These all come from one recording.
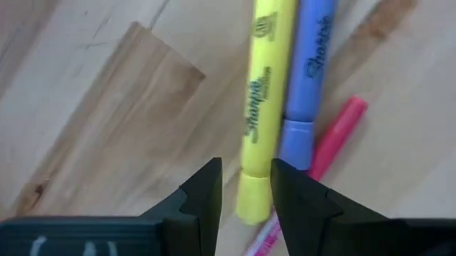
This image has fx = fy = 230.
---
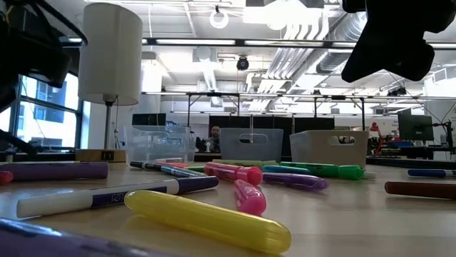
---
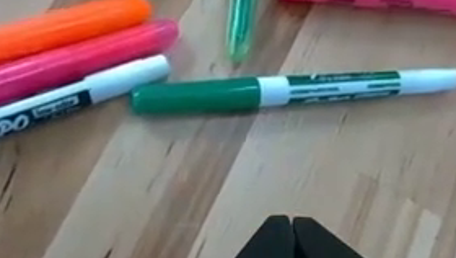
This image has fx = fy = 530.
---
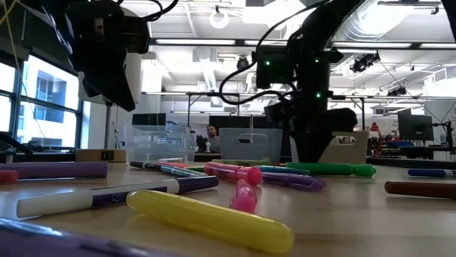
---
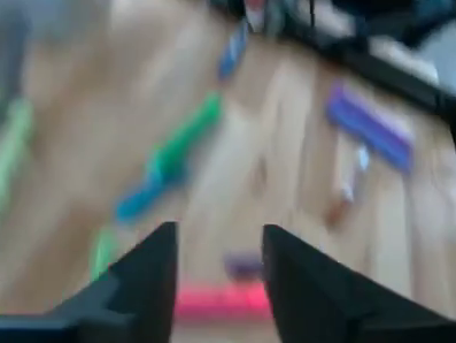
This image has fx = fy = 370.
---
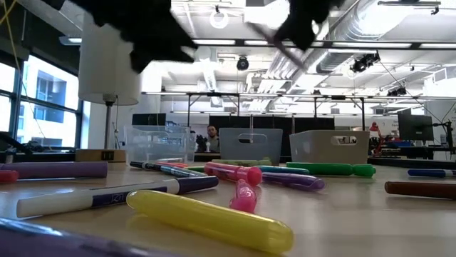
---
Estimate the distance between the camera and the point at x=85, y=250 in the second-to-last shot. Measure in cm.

25.7 centimetres

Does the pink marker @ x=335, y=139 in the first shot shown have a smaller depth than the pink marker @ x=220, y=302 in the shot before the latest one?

yes

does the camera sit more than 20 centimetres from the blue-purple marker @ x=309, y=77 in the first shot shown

no

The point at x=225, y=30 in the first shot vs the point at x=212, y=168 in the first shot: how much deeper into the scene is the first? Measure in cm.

2.4 centimetres

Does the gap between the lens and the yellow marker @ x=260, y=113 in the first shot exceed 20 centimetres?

no

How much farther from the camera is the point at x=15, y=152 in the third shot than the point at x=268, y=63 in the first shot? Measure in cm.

8.4 centimetres

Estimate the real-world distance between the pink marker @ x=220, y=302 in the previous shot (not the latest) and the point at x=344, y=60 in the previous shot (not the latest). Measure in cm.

44.7 centimetres

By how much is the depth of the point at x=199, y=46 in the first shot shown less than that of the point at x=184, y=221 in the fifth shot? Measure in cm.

18.9 centimetres

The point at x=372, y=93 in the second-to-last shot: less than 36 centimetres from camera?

no

